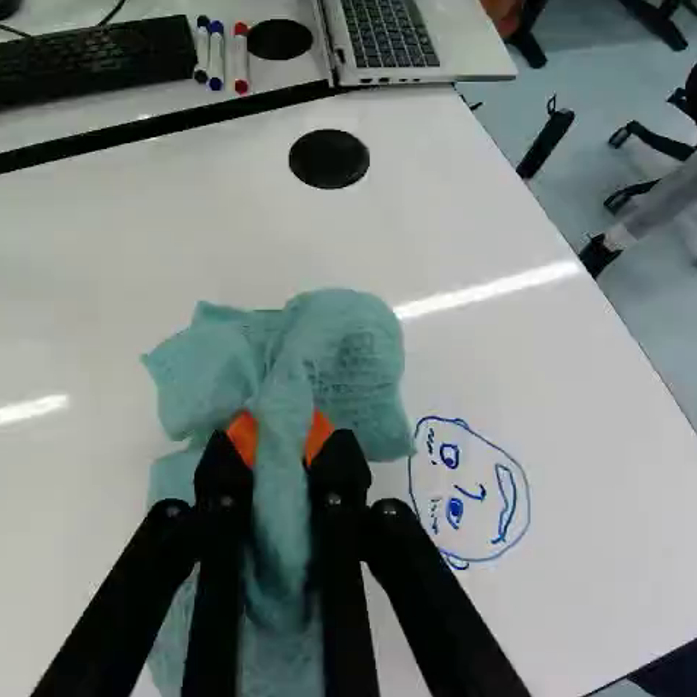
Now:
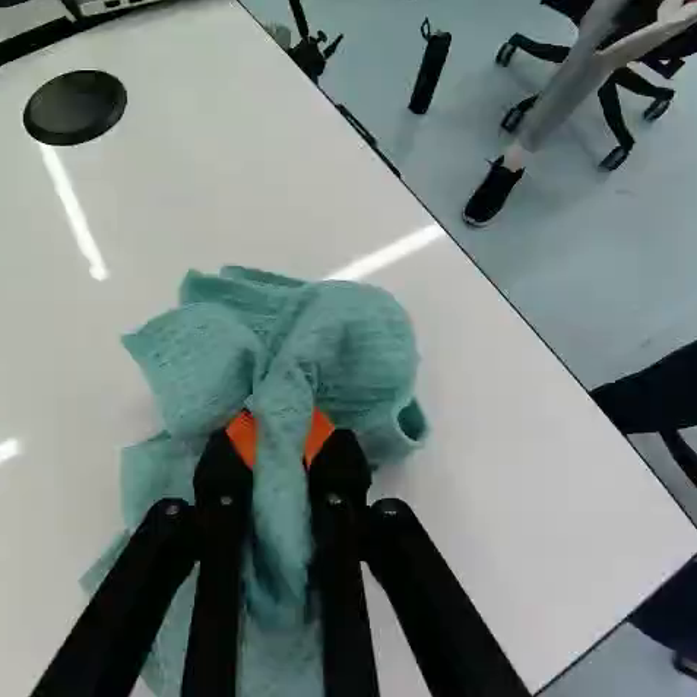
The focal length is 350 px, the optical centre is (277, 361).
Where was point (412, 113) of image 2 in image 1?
[519, 176]
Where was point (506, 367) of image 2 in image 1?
[658, 430]
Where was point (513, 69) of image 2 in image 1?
[624, 153]
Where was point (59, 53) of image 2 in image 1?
[317, 110]
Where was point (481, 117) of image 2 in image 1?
[585, 193]
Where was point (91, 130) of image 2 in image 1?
[340, 181]
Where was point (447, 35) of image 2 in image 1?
[571, 114]
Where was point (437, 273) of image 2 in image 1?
[610, 348]
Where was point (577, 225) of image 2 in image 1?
[665, 315]
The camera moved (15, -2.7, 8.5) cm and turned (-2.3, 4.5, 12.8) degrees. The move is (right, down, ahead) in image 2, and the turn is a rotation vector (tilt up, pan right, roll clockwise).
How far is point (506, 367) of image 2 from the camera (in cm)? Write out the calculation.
Match in image 1: (658, 430)
Lens distortion: too large to triangulate
Estimated depth ≈ 22.0 cm
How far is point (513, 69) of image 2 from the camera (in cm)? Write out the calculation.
Match in image 1: (624, 153)
Lens distortion: too large to triangulate
Estimated depth ≈ 145.5 cm
